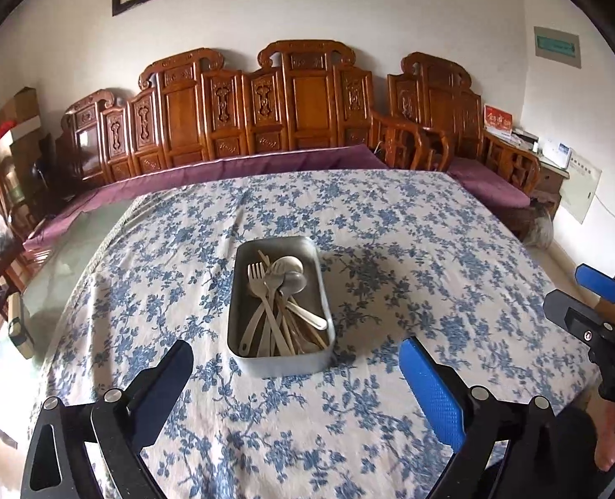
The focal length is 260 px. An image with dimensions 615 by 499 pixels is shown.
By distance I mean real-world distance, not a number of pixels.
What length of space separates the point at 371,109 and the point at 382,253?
3.724 feet

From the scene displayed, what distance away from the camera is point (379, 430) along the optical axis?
22.5 centimetres

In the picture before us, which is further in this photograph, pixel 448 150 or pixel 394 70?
pixel 394 70

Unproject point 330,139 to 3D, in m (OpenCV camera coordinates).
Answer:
(0.130, -0.601, 1.311)

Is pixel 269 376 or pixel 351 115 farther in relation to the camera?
pixel 351 115

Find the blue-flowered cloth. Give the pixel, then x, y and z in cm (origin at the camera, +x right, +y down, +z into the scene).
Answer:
(381,219), at (16.3, -6.9, 55.2)

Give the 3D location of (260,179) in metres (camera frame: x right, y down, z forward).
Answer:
(-0.137, -0.206, 0.728)

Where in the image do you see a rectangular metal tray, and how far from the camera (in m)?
(281, 367), 0.262 m

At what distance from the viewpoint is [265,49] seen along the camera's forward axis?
1.047 metres

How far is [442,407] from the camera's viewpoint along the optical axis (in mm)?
69

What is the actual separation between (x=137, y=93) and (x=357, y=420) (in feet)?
5.781

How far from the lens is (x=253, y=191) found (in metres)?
0.672

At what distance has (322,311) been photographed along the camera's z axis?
1.164 ft

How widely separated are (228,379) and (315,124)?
130.4 cm

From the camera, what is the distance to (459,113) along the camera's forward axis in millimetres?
1257

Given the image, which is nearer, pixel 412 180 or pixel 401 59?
pixel 412 180

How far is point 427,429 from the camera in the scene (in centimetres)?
21.7

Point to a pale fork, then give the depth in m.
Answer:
(258, 277), 0.360 m

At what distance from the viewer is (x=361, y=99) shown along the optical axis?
1225 millimetres

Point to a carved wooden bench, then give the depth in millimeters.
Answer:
(306,106), 1222 millimeters

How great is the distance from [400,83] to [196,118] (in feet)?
3.801
